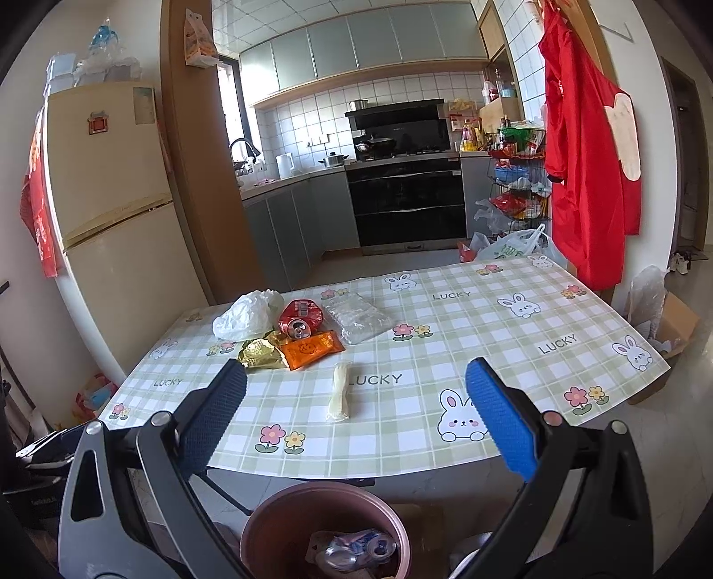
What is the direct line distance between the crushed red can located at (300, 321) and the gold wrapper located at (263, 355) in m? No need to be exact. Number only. 0.10
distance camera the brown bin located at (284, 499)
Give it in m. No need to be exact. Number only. 0.34
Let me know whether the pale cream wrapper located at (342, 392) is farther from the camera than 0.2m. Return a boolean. true
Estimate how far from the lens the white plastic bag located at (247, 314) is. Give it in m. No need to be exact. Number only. 0.55
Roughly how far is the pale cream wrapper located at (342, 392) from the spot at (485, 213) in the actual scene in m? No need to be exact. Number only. 1.57
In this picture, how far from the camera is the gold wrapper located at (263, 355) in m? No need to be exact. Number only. 0.51
